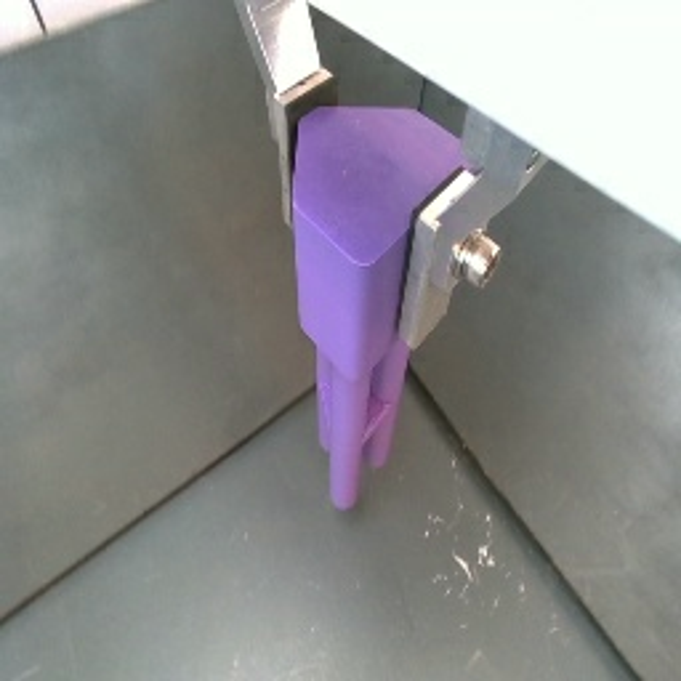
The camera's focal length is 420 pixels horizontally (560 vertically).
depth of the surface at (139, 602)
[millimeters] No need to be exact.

approx. 246 mm

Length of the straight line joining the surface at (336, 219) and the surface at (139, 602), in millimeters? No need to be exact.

approx. 217 mm

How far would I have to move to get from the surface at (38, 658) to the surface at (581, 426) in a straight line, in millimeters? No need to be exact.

approx. 323 mm

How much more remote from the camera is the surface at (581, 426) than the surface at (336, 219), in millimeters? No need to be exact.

approx. 103 mm

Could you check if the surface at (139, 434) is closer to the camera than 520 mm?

yes

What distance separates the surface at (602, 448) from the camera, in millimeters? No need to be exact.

approx. 229 mm

